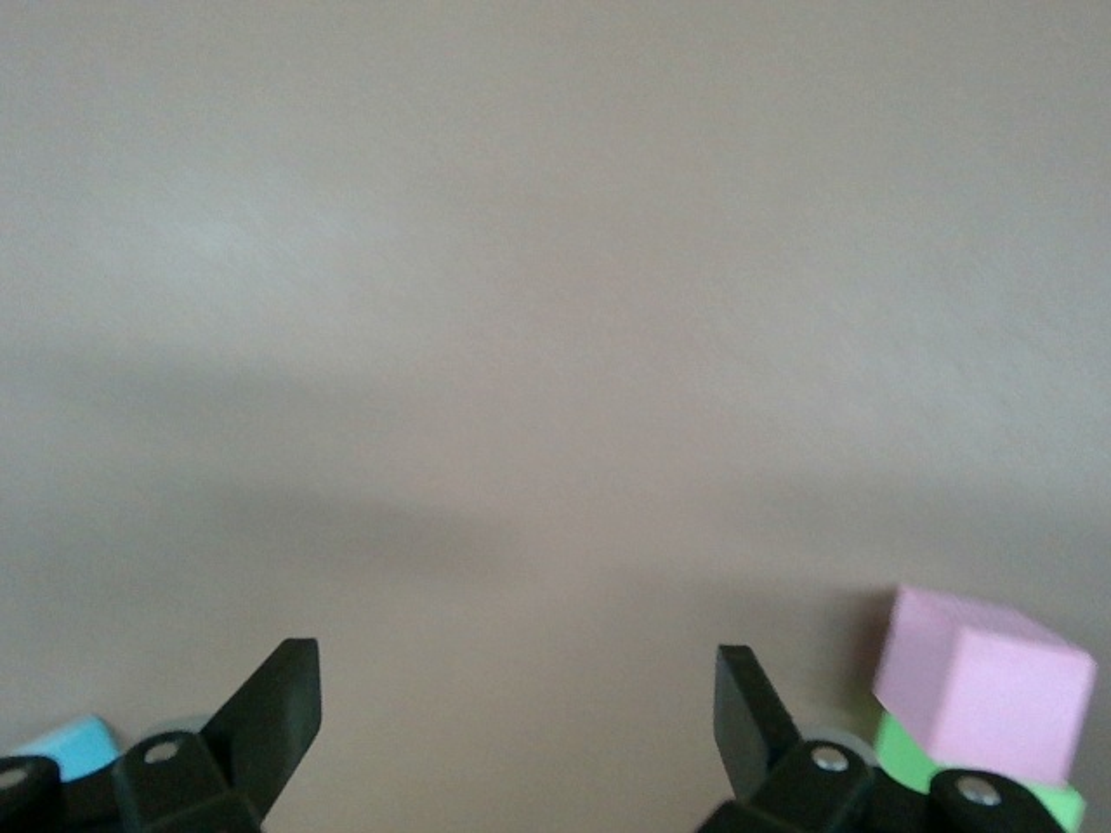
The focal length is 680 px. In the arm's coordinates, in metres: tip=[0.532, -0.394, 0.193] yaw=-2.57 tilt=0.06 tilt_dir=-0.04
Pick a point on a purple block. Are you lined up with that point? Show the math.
Purple block: pixel (985, 686)
Spot straight below the gripper: (560, 519)
Gap right in the picture ≈ 0.187 m
Gap up in the picture ≈ -0.063 m
Picture right, in the arm's axes = (cos(yaw), sin(yaw)) = (cos(-2.57), sin(-2.57)) = (-0.841, -0.541)
Picture up, in the arm's axes = (-sin(yaw), cos(yaw)) = (0.541, -0.841)
Move = gap right × picture right + gap up × picture up = 0.187 × (-0.841, -0.541) + (-0.063) × (0.541, -0.841) = (-0.191, -0.048) m
Target = tip + move = (0.532, -0.394) + (-0.191, -0.048) = (0.341, -0.442) m
Distance to move = √((-0.191)² + (-0.048)²) = 0.197 m
Lined up (within 0.02 m)? 0.197 ≥ 0.02, so no
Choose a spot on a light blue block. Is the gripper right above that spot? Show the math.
Light blue block: pixel (82, 747)
Spot straight below the gripper: (560, 519)
Gap right in the picture ≈ -0.265 m
Gap up in the picture ≈ -0.121 m
Picture right, in the arm's axes = (cos(yaw), sin(yaw)) = (cos(-2.57), sin(-2.57)) = (-0.841, -0.541)
Picture up, in the arm's axes = (-sin(yaw), cos(yaw)) = (0.541, -0.841)
Move = gap right × picture right + gap up × picture up = -0.265 × (-0.841, -0.541) + (-0.121) × (0.541, -0.841) = (0.157, 0.245) m
Target = tip + move = (0.532, -0.394) + (0.157, 0.245) = (0.689, -0.149) m
Distance to move = √(0.157² + 0.245²) = 0.291 m
Lined up (within 0.02 m)? 0.291 ≥ 0.02, so no
